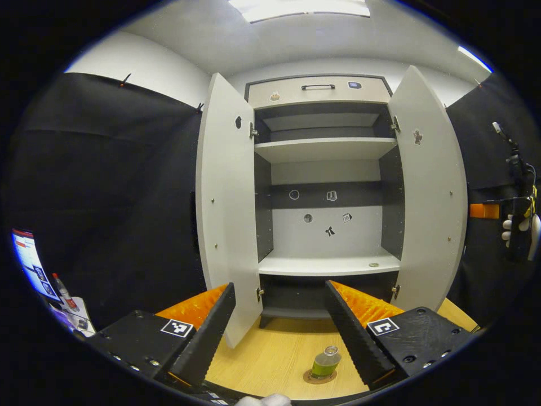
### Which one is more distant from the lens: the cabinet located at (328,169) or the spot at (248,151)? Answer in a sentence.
The farther one is the cabinet located at (328,169).

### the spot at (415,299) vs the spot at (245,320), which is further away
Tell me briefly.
The spot at (245,320).

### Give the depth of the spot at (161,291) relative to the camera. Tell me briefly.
About 78.3 centimeters.

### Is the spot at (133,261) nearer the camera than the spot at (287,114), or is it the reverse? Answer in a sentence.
The spot at (287,114) is in front.

